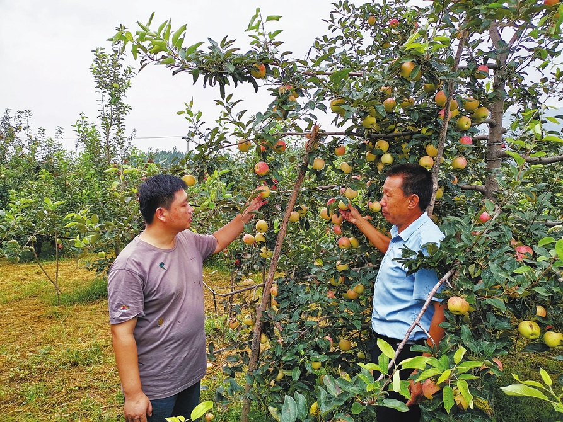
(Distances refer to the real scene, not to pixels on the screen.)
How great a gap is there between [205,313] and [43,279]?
2940mm

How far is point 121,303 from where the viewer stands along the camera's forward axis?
141 centimetres

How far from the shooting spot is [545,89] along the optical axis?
1844 mm

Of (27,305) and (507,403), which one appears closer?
(507,403)

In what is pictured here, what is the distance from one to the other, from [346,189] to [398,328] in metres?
0.66

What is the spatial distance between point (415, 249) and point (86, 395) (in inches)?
110

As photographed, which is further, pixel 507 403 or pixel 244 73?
pixel 507 403

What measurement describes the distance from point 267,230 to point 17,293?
4474 mm

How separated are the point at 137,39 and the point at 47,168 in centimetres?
748

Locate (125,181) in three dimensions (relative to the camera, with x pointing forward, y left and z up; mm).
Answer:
(3529, 1572, 302)

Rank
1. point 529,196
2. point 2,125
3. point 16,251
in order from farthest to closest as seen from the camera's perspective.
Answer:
1. point 2,125
2. point 16,251
3. point 529,196

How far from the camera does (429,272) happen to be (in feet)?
4.51

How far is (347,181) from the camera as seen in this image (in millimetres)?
1705

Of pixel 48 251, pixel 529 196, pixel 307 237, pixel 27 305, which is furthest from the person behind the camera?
pixel 48 251

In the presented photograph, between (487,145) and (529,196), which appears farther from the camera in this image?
(487,145)

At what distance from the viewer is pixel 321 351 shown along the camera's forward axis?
1642 millimetres

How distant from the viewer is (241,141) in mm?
1637

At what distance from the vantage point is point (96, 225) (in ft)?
7.06

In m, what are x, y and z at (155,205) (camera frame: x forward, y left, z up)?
(1.57, 0.56, 0.02)

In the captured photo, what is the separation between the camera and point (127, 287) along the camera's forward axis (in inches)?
56.2

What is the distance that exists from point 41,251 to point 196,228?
20.0ft

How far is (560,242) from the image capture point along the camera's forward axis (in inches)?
31.8

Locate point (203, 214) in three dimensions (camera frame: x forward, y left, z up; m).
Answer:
(2.04, 0.45, -0.02)
